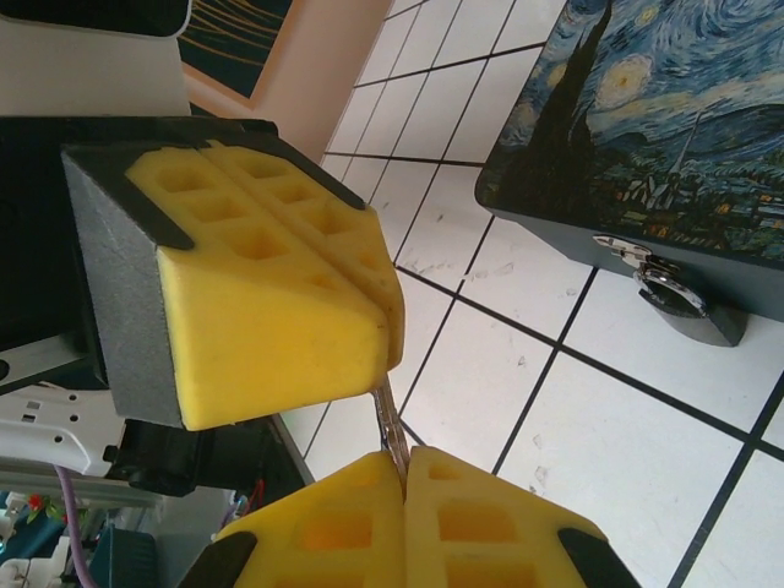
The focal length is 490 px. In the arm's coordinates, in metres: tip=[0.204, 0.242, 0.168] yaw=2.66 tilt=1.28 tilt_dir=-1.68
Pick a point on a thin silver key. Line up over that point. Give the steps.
Thin silver key: at (390, 426)
Going straight down, the gripper lands at: (742, 556)
Error right in the image ~ 0.001 m
Error up in the image ~ 0.009 m
Image right, in the arm's axes = (cos(yaw), sin(yaw)) = (cos(2.66), sin(2.66)) = (-0.886, 0.463)
Image up, in the arm's axes = (-sin(yaw), cos(yaw)) = (-0.463, -0.886)
Move = error right * image right + error up * image up = 0.001 * (-0.886, 0.463) + 0.009 * (-0.463, -0.886) = (-0.005, -0.008) m
New position = tip + move = (0.204, 0.242) + (-0.005, -0.008) = (0.199, 0.234) m
Length of the move = sqrt((-0.005)**2 + (-0.008)**2) = 0.009 m
Lined up before moving (within 0.02 m)? 0.009 < 0.02, so yes
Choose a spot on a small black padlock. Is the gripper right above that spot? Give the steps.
Small black padlock: at (689, 305)
Going straight down, the gripper lands at: (742, 556)
Error right in the image ~ 0.028 m, after correcting for the viewing angle (in raw pixels, the point is left of the landing spot)
Error up in the image ~ 0.079 m
Image right, in the arm's axes = (cos(yaw), sin(yaw)) = (cos(2.66), sin(2.66)) = (-0.886, 0.463)
Image up, in the arm's axes = (-sin(yaw), cos(yaw)) = (-0.463, -0.886)
Move = error right * image right + error up * image up = 0.028 * (-0.886, 0.463) + 0.079 * (-0.463, -0.886) = (-0.061, -0.057) m
New position = tip + move = (0.204, 0.242) + (-0.061, -0.057) = (0.143, 0.185) m
Length of the move = sqrt((-0.061)**2 + (-0.057)**2) = 0.083 m
Lined up (within 0.02 m)? 0.083 >= 0.02, so no
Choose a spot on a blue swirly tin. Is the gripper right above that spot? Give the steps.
Blue swirly tin: at (649, 123)
Going straight down, the gripper lands at: (742, 556)
Error right in the image ~ 0.053 m, after correcting for the viewing angle (in raw pixels, the point is left of the landing spot)
Error up in the image ~ 0.124 m
Image right, in the arm's axes = (cos(yaw), sin(yaw)) = (cos(2.66), sin(2.66)) = (-0.886, 0.463)
Image up, in the arm's axes = (-sin(yaw), cos(yaw)) = (-0.463, -0.886)
Move = error right * image right + error up * image up = 0.053 * (-0.886, 0.463) + 0.124 * (-0.463, -0.886) = (-0.104, -0.085) m
New position = tip + move = (0.204, 0.242) + (-0.104, -0.085) = (0.100, 0.157) m
Length of the move = sqrt((-0.104)**2 + (-0.085)**2) = 0.134 m
Lined up (within 0.02 m)? 0.134 >= 0.02, so no
